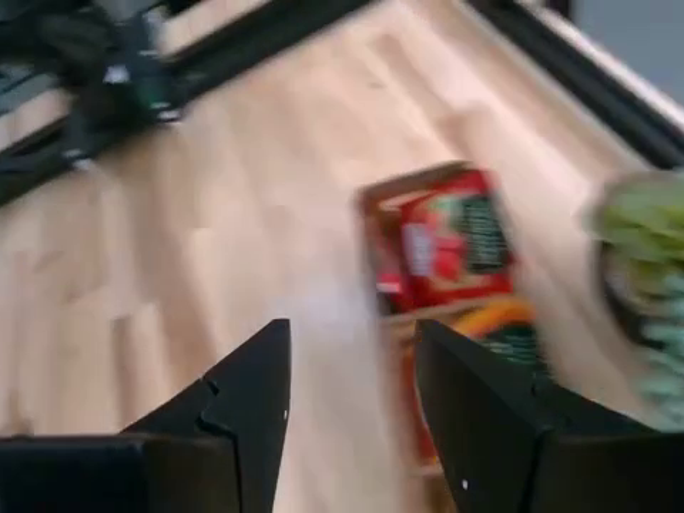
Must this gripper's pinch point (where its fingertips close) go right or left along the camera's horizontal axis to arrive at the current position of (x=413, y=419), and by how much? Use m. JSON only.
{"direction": "right", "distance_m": 0.031}

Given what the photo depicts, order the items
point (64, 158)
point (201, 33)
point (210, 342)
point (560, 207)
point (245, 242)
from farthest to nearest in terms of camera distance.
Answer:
point (201, 33)
point (64, 158)
point (245, 242)
point (210, 342)
point (560, 207)

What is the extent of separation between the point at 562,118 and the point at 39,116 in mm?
601

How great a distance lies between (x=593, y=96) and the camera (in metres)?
0.333

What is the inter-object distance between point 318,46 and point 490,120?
210mm

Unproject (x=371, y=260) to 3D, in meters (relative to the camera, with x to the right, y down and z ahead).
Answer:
(0.017, 0.002, 0.277)

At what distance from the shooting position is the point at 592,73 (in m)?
0.339

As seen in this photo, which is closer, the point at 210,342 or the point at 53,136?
the point at 210,342

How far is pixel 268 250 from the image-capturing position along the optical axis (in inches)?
14.29

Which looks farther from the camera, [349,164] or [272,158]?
[272,158]

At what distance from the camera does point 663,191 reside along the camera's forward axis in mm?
218

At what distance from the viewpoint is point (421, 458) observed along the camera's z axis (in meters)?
0.228

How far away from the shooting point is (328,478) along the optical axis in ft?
0.882

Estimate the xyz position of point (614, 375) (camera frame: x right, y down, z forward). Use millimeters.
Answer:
(147, 64, 255)

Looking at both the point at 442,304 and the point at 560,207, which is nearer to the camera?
the point at 442,304

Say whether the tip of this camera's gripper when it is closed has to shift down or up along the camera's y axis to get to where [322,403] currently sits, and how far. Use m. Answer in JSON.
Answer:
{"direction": "down", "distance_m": 0.075}

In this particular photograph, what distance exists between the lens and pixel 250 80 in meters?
0.478

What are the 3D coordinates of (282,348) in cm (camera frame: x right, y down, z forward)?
(-1.2, 1.8, 8.9)

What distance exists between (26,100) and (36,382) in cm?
43.8

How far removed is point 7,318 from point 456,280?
405 mm

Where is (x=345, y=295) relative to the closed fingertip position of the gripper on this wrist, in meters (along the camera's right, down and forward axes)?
(-0.002, 0.009, 0.215)

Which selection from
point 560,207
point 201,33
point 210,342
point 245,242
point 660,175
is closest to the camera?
point 660,175

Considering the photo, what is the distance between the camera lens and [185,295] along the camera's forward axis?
364 millimetres

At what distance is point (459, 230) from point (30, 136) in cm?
51.5

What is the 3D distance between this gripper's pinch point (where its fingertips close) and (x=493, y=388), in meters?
0.043

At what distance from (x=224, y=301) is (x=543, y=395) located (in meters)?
0.307

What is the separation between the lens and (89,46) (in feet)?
1.383
